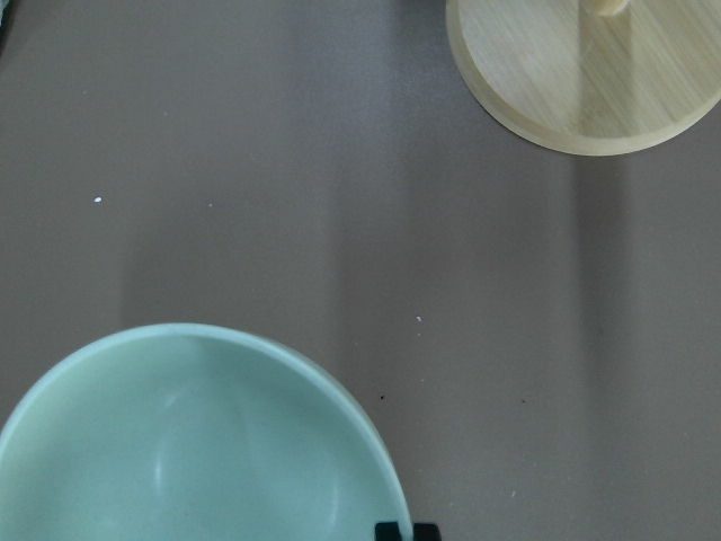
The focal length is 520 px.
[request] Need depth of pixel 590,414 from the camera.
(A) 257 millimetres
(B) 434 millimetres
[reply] A
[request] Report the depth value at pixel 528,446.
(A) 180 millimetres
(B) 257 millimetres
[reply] B
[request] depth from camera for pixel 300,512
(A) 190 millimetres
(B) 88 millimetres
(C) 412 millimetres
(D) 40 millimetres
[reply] A
